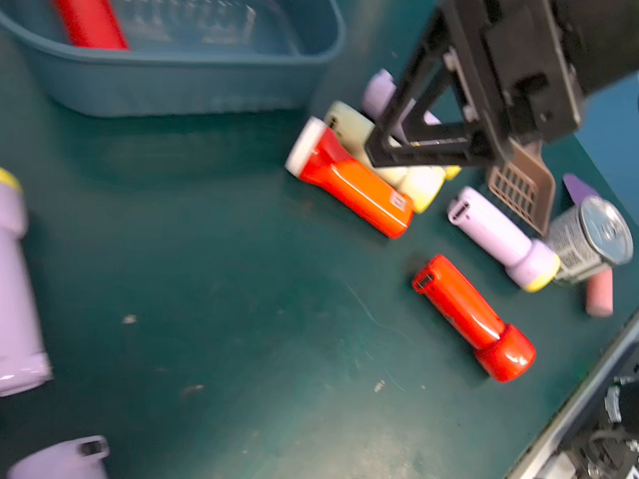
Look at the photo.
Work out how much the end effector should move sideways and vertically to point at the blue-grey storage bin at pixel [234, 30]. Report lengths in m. left: 0.113 / up: 0.139
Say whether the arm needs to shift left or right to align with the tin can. right
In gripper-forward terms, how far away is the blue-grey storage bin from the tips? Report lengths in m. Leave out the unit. 0.326
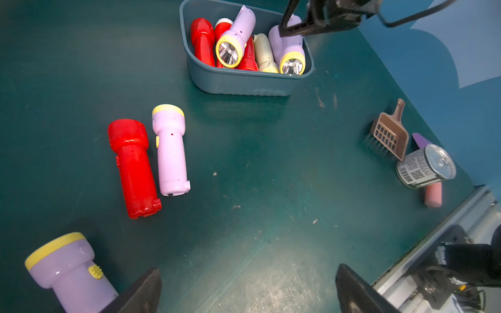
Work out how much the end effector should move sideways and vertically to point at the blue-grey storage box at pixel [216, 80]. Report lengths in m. left: 0.053 / up: 0.069
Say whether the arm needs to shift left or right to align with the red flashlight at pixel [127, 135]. left
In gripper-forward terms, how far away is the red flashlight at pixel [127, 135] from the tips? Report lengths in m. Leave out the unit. 0.149
